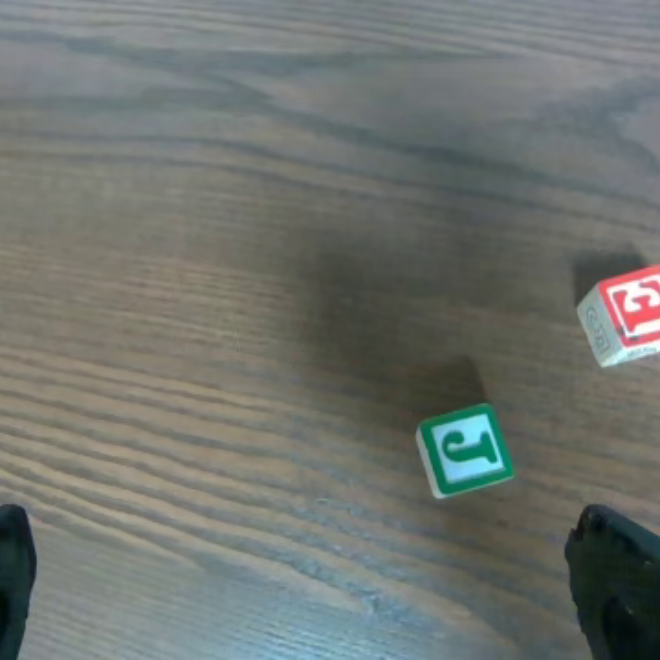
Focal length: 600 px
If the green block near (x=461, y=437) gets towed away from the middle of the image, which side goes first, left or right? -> right
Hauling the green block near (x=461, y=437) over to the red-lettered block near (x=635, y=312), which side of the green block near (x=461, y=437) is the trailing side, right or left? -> left
